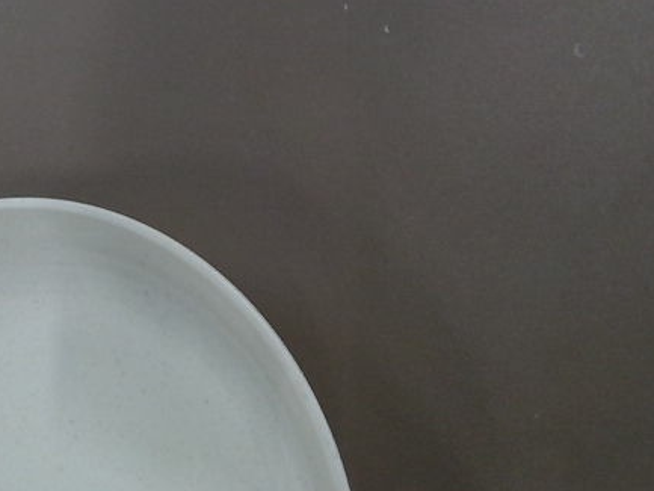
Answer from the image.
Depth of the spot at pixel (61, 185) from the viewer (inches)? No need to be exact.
9 in
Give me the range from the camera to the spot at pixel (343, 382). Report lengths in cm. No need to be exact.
20 cm
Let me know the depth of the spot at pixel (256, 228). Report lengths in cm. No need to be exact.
20 cm
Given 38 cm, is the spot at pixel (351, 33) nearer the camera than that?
Yes
